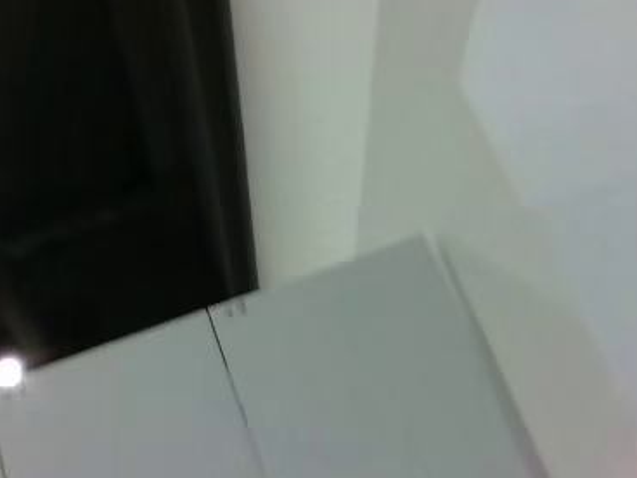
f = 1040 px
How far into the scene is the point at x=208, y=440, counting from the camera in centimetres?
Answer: 152
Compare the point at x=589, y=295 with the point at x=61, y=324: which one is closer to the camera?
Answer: point at x=589, y=295
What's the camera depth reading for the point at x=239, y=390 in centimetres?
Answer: 154
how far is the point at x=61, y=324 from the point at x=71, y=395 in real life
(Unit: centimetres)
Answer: 246
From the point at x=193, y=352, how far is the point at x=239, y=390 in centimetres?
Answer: 9
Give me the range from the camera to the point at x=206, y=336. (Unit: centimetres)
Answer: 156
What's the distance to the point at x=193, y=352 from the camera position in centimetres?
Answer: 155
